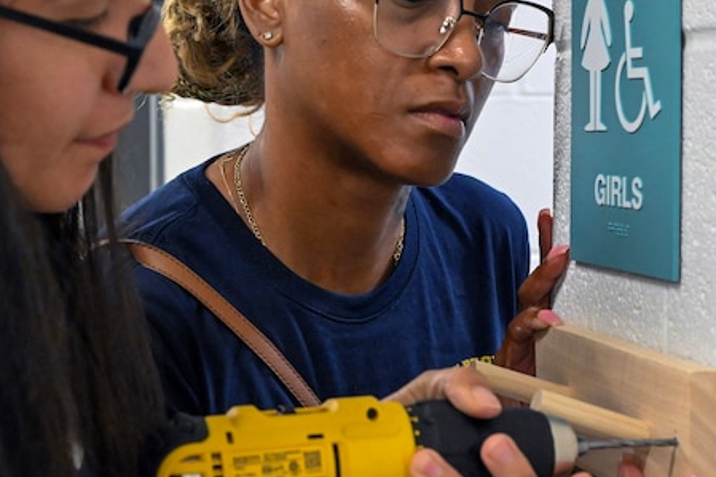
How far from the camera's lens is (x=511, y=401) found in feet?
4.06

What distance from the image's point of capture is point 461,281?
1692 millimetres

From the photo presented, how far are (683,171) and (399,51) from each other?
448 mm

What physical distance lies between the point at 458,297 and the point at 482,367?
15.3 inches

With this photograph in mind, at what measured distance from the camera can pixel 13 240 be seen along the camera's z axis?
858mm

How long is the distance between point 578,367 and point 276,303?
0.38m

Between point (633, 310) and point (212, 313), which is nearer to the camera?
point (633, 310)

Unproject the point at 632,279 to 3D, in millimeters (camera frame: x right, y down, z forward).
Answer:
(223, 34, 1147)

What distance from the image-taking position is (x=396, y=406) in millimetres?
1100

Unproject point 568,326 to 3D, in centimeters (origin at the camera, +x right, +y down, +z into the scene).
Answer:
(19, 8, 125)

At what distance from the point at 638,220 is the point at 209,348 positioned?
49 centimetres

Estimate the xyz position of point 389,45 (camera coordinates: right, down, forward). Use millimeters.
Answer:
(32, -198, 1423)

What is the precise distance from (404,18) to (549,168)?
1049mm

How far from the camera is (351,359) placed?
59.1 inches

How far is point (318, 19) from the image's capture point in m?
1.47

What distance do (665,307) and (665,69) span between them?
0.18m

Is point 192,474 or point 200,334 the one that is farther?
point 200,334

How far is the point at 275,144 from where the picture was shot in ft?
5.03

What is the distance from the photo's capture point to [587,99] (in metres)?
1.19

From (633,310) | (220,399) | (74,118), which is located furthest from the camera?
(220,399)

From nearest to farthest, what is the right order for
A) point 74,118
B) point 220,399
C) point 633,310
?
point 74,118 < point 633,310 < point 220,399

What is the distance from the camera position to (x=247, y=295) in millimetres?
1460
